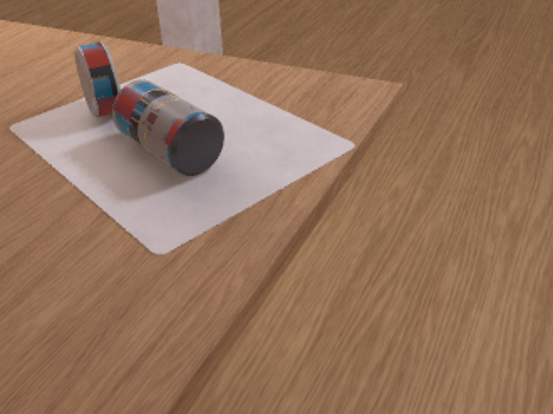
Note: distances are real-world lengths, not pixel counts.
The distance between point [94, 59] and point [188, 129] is 18 cm.
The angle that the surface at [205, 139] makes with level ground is 90°.
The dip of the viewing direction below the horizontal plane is 37°.
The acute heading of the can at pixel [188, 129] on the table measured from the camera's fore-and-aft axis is 41°.
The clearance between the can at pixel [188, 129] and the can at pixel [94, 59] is 3 cm.
